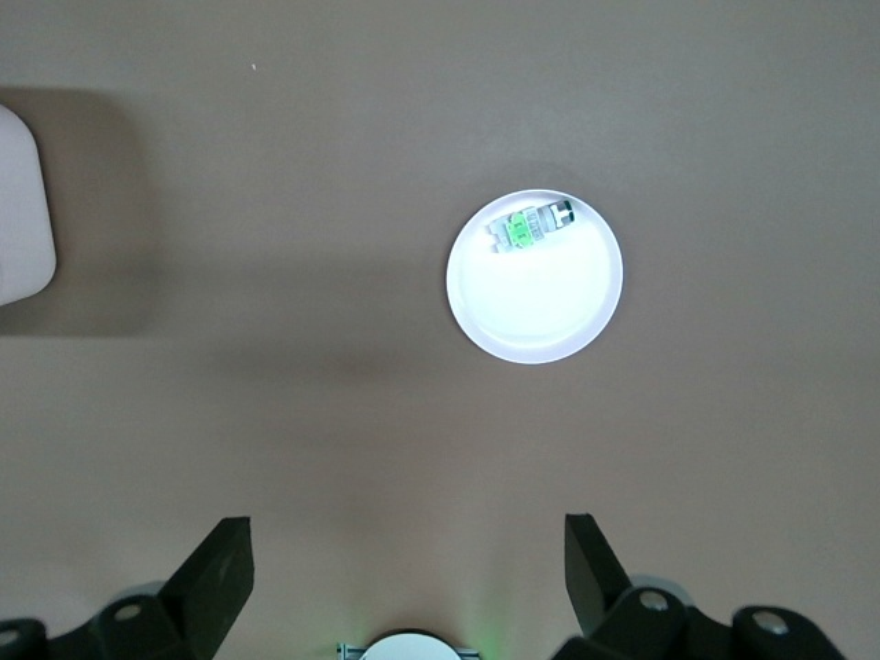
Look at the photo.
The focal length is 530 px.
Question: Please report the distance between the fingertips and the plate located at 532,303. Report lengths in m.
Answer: approx. 0.438m

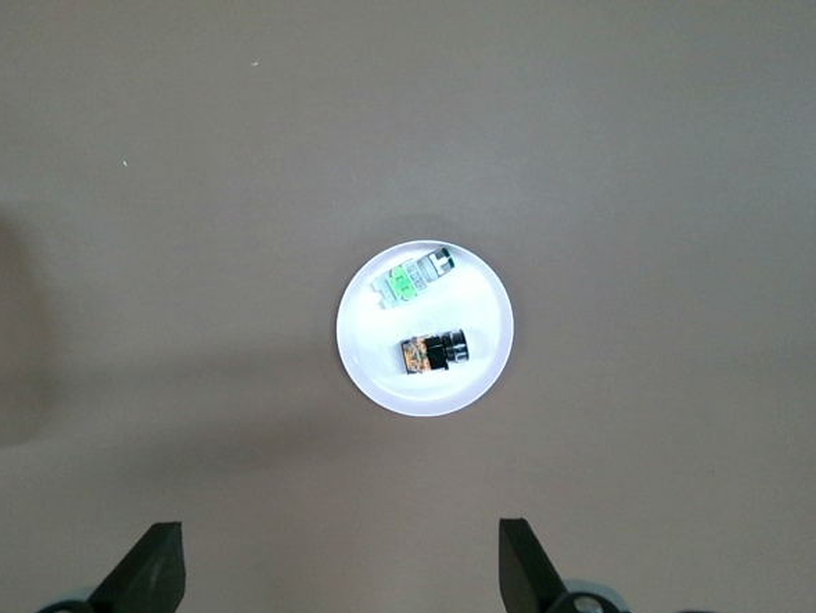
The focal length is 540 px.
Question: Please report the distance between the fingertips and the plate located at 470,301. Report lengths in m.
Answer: approx. 0.429m

